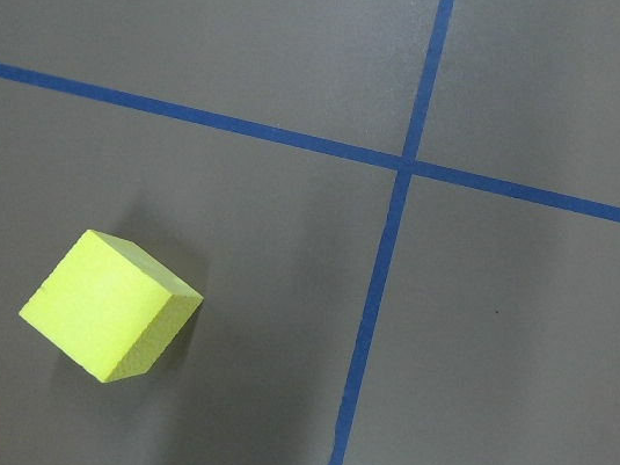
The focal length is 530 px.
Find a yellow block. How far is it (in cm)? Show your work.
Position in the image: (111, 307)
Endpoints: (58, 264), (164, 348)
Span in the image = sqrt((164 - 58)^2 + (348 - 264)^2) = 135 px
Actual span ≈ 8.1 cm
Distance = focal length * actual span / span in the image = 530 * 8.1 / 135 = 31.8 cm
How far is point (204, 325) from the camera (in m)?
0.354
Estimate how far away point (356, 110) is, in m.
0.375
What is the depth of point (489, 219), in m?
0.365
